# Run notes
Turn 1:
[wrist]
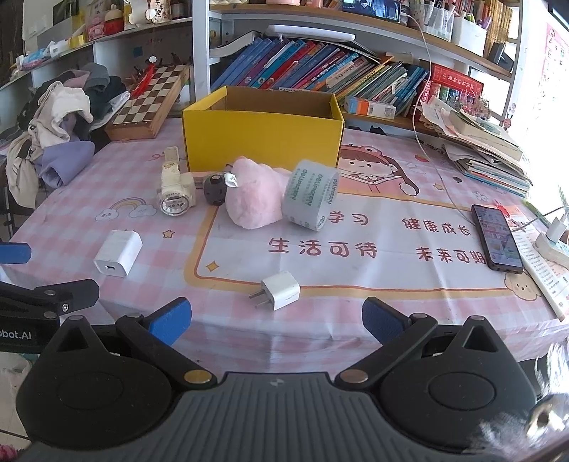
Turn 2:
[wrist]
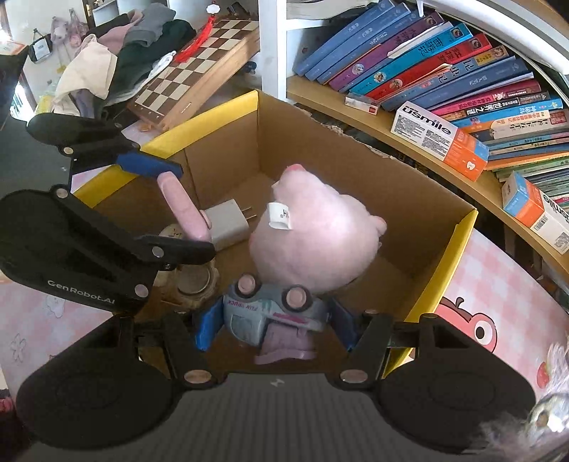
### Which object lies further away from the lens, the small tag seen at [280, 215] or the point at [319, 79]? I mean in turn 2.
The point at [319, 79].

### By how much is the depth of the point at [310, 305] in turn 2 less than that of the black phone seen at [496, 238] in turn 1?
20.9 centimeters.

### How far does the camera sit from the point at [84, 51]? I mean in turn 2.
33.5 centimeters.

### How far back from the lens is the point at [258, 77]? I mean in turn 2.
47.5 centimeters.

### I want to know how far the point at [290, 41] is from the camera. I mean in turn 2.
35.1 centimeters.

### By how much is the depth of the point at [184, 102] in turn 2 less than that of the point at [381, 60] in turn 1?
24.3 centimeters.

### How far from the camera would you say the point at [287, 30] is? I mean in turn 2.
32.6 centimeters.

